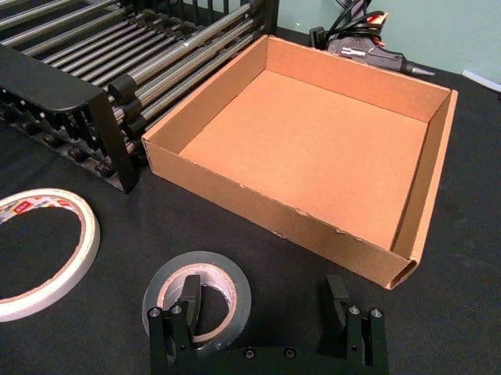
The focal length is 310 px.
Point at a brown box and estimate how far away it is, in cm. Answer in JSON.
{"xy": [235, 187], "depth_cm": 20.8}
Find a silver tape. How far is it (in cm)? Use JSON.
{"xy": [235, 284], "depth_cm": 17.9}
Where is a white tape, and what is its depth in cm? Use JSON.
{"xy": [87, 233], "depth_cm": 20.5}
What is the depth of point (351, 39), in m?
0.352
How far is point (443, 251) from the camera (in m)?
0.220
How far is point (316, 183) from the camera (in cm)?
25.4
